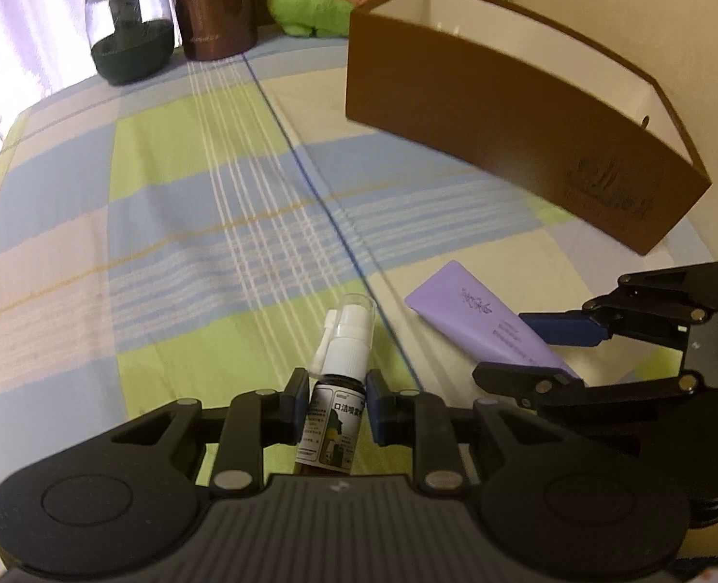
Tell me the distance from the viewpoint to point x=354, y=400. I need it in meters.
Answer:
Around 0.139 meters.
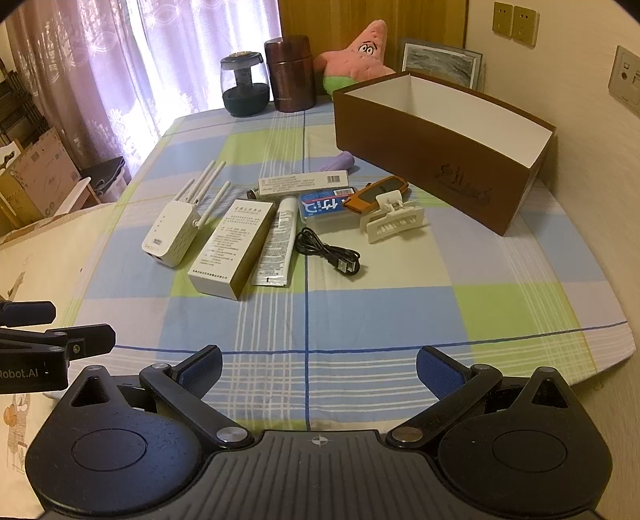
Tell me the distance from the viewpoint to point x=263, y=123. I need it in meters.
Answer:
Around 0.634 meters.
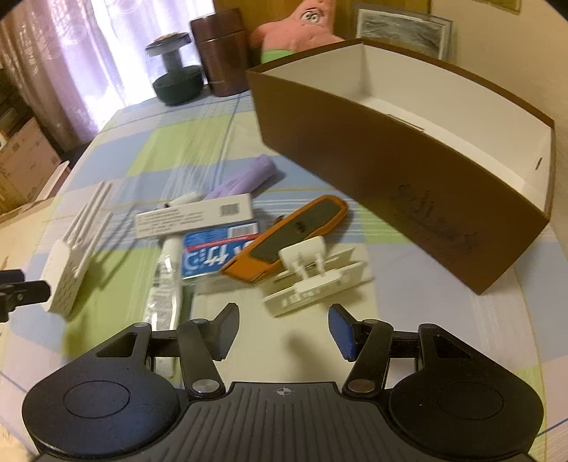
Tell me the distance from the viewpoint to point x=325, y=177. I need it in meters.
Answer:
Around 0.300 meters.
